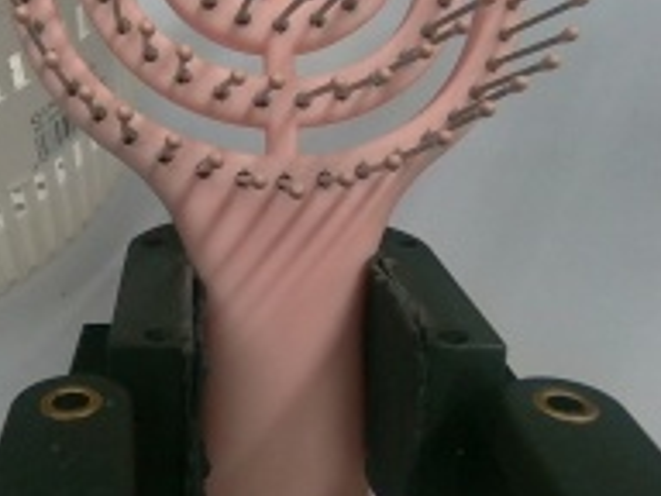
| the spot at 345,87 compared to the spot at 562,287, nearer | The spot at 345,87 |
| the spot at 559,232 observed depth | 272mm |
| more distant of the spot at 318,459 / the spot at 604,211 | The spot at 604,211 |
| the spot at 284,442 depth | 77mm |
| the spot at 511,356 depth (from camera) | 236mm |
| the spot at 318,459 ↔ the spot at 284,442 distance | 4mm |
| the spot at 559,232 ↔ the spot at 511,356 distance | 58mm |
